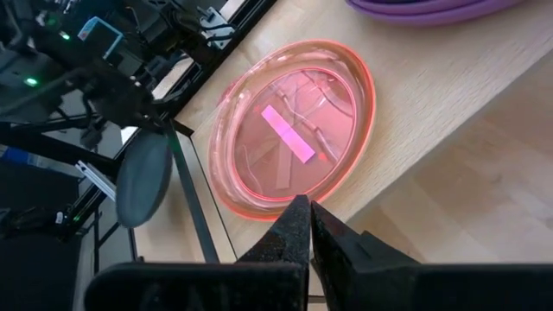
Input: Can you tell how far pixel [266, 129] is from the camera in centimeters? Just the number.
Output: 24.4
Input: Say the depth of pixel [61, 44]. I need it in centimeters. Just the number.
Output: 35.5
Input: Which is nearer to us in this shot, pixel [212, 44] or pixel [497, 144]?
Output: pixel [497, 144]
Input: Compute the norm of the vector from pixel [266, 129] to pixel [212, 44]. I need it in centimeters. Just the number.
Output: 45.7
Input: What's nearer the camera in this picture, pixel [307, 125] or pixel [149, 163]?
Output: pixel [307, 125]
Input: Determine whether pixel [470, 161] is located at a distance greater than 70cm from the camera. True or false?
Output: False.
Input: What's the 3D distance pixel [149, 163] to pixel [470, 161] in centimeters? Just the number.
Output: 51.7
